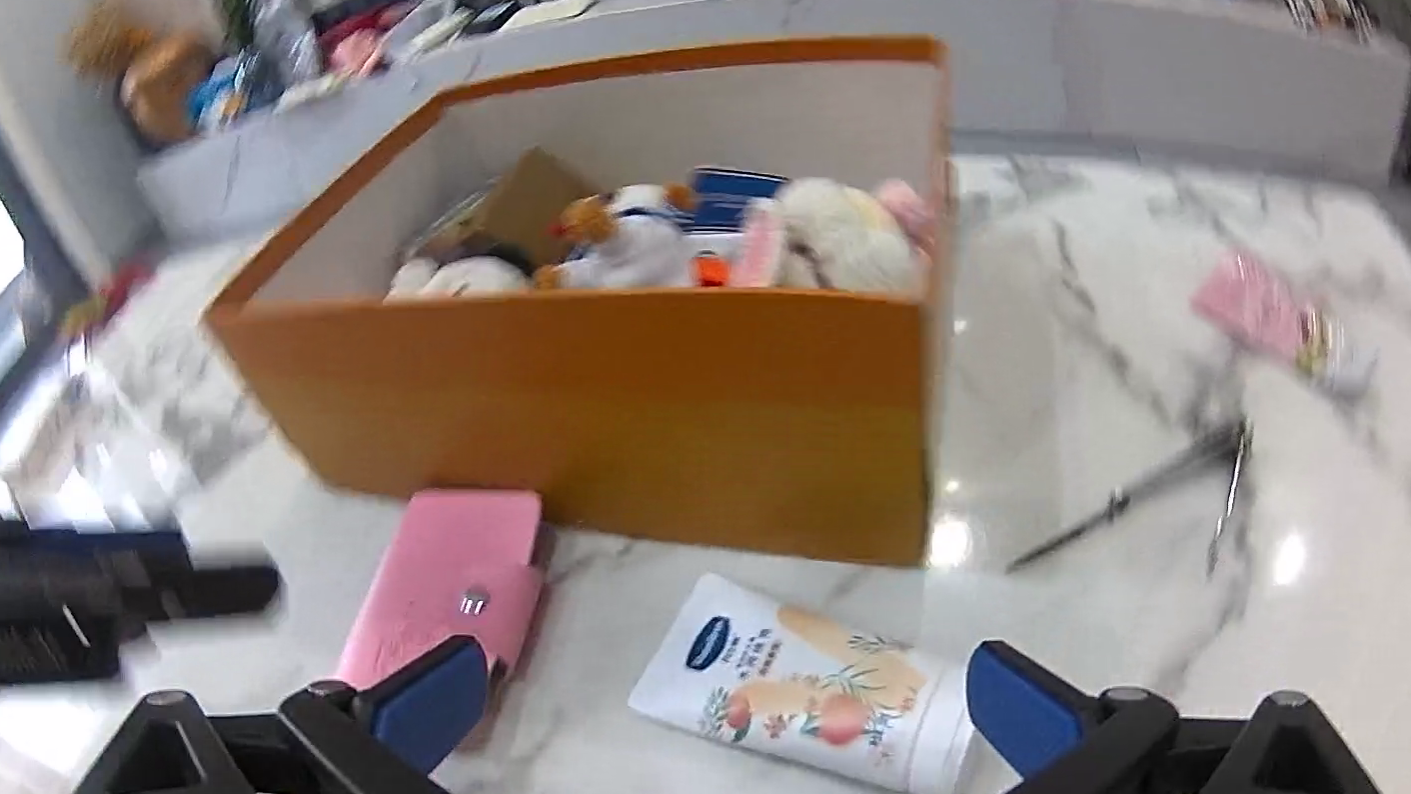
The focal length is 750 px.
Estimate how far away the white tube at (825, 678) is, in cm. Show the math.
Actual span ~ 4.8 cm
Opposite edges: (795, 763), (844, 626)
Span in the image = sqrt((844 - 795)**2 + (763 - 626)**2) = 145 px
Depth = focal length * actual span / span in the image = 750 * 4.8 / 145 = 24.8 cm
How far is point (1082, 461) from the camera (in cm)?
29.5
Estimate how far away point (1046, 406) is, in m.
0.317
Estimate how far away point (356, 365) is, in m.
0.267
